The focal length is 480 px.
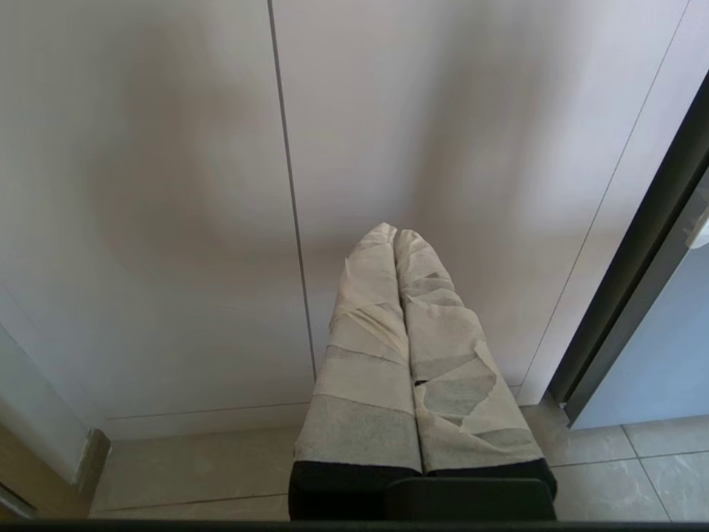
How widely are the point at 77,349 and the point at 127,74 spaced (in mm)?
516

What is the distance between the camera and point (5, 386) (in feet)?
2.493

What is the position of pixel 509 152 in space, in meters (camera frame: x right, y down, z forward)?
(0.203, -0.151, 0.649)

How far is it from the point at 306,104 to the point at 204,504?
0.846 metres

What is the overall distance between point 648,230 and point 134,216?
77.5cm

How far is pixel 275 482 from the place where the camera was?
40.64 inches

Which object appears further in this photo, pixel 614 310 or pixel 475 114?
pixel 614 310

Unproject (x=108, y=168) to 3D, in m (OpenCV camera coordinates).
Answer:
(-0.304, -0.120, 0.592)

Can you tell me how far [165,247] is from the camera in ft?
2.272

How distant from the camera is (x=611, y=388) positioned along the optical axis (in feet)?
3.213

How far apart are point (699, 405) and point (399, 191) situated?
35.45 inches

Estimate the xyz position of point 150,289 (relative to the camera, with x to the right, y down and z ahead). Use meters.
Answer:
(-0.318, 0.035, 0.746)

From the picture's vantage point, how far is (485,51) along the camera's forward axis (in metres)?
0.547

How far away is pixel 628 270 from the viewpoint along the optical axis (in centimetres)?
84.2

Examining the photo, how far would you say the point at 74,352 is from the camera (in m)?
0.829

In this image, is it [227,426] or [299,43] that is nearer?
[299,43]

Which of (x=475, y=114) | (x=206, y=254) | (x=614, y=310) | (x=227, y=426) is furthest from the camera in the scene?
(x=227, y=426)

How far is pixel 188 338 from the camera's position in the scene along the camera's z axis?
0.842m

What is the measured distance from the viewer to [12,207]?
24.09 inches

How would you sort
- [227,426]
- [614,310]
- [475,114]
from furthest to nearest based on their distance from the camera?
[227,426] > [614,310] > [475,114]

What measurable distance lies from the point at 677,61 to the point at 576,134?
0.131 m

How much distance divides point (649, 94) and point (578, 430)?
79.4 cm

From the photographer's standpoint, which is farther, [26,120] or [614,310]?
[614,310]
